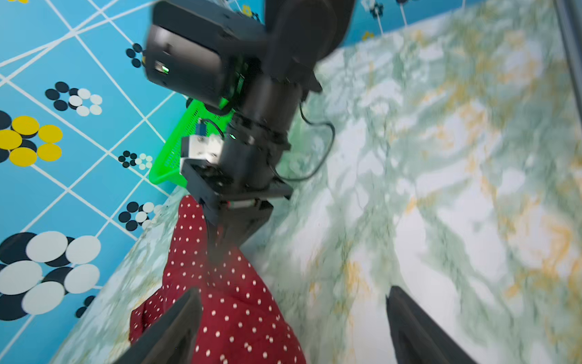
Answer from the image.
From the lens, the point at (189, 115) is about 62 cm away.
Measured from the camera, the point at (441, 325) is 20 cm away.
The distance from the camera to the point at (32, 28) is 43 cm.
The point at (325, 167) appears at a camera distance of 37 cm.
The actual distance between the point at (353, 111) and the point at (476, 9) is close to 27 cm.
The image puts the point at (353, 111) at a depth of 41 cm.
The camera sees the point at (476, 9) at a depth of 39 cm.
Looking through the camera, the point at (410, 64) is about 40 cm away.
